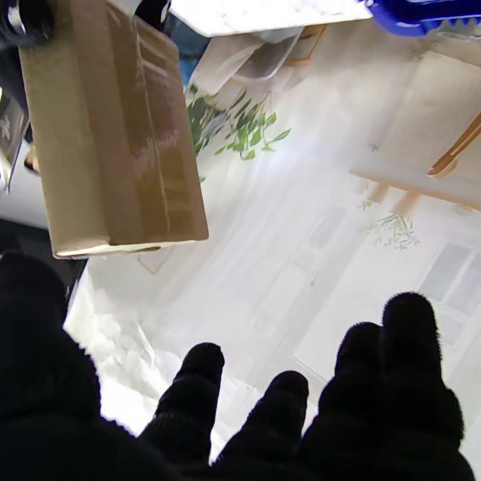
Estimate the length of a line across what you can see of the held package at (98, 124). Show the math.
Actual size ≈ 8.7 cm
Opposite edges: (34, 136), (185, 110)
Size in the image = √((185 - 34)² + (136 - 110)²) = 153 px
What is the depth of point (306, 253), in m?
0.704
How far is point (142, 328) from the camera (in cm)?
84.5
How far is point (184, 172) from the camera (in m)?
0.223
